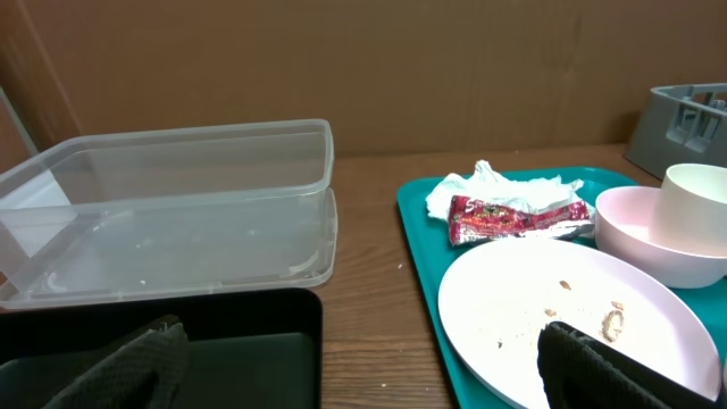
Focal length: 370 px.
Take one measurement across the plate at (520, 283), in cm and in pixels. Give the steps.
Actual size ≈ 18.4 cm
Opposite edges: (443, 327), (695, 315)
Apparent size = √((695 − 443)² + (327 − 315)²) = 252 px
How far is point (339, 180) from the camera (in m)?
0.543
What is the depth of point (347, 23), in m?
0.508
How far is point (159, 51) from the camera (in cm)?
52.4
